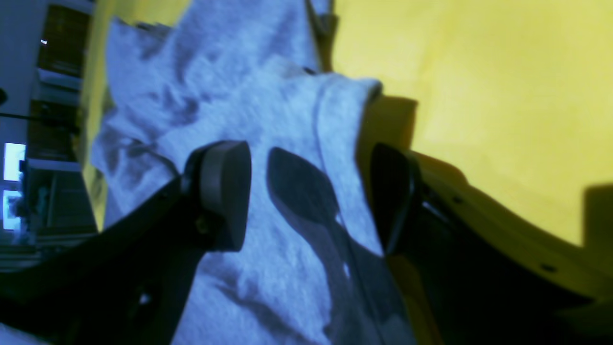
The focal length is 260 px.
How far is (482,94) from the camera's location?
9.6cm

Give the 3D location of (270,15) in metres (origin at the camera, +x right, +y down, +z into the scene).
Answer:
(-0.024, -0.100, 0.166)

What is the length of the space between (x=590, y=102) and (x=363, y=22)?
9.6cm

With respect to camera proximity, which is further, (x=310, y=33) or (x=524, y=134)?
(x=310, y=33)

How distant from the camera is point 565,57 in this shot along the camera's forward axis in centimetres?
8.0

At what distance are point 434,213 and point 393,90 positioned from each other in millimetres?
68

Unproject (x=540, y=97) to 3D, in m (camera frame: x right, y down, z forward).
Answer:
(0.075, -0.024, 0.084)

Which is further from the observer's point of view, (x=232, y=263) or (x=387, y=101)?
(x=232, y=263)

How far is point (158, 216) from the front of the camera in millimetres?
67

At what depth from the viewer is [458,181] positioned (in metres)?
0.098

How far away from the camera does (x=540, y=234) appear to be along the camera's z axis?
0.081 m

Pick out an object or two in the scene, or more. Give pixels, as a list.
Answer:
- t-shirt (249, 109)

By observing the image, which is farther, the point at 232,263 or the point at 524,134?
the point at 232,263

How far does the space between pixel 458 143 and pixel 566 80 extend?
35 millimetres

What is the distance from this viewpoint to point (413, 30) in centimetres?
11.5

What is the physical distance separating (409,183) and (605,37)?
7.1 centimetres

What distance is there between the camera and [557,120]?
0.081 meters

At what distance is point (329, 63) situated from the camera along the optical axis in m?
0.144
